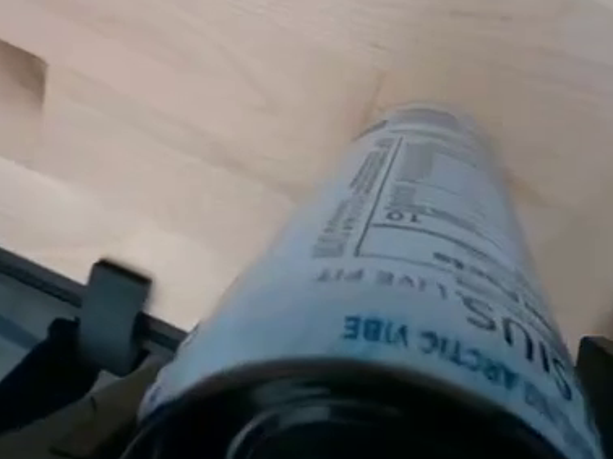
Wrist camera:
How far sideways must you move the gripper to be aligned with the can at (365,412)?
Left 10 millimetres.

